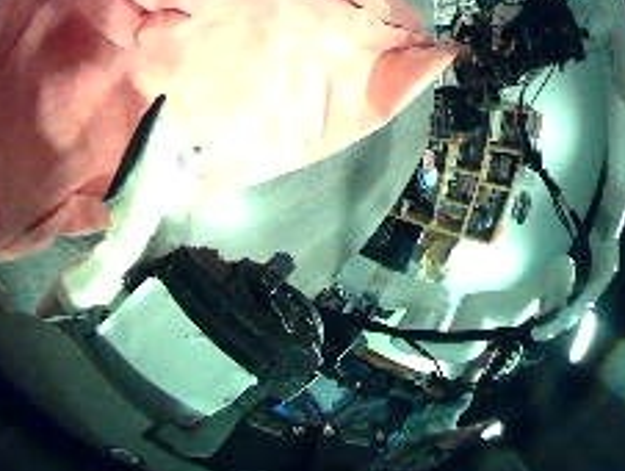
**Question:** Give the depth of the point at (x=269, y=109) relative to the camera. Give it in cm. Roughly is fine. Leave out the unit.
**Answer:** 13

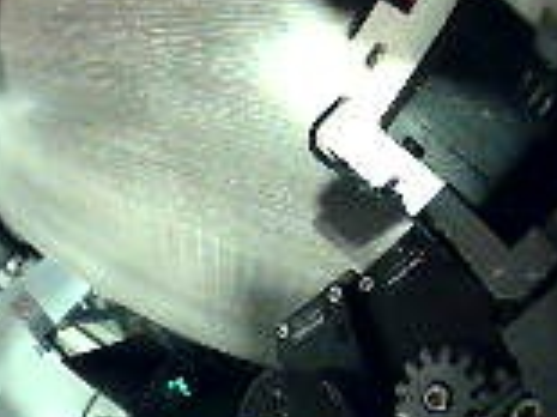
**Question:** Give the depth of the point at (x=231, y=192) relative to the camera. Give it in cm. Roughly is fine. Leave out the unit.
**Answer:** 12

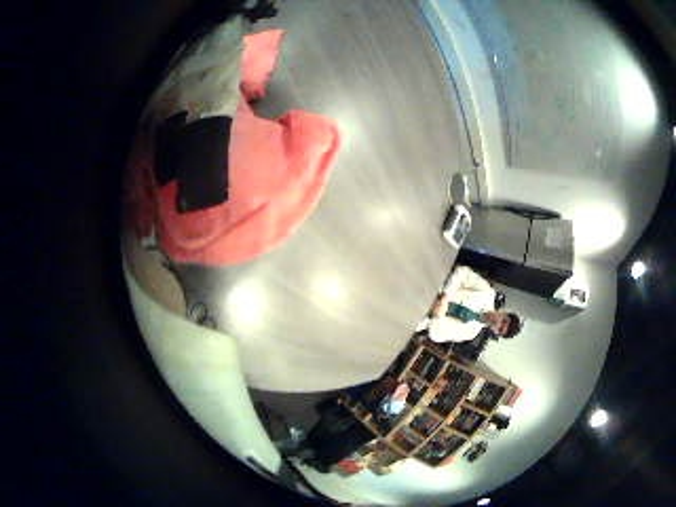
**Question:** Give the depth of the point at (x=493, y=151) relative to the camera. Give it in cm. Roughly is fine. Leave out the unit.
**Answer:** 153

